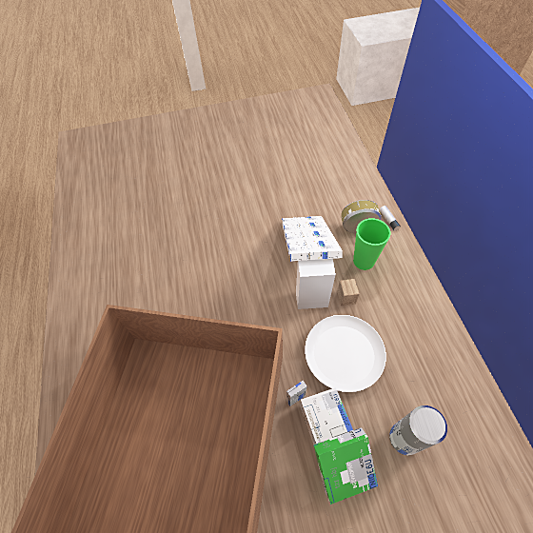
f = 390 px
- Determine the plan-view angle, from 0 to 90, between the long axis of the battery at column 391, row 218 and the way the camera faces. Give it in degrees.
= 18
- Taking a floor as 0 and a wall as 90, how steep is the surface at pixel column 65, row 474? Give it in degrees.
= 90
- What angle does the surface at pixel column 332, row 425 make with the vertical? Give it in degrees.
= 90
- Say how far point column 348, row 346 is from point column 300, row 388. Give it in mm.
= 153
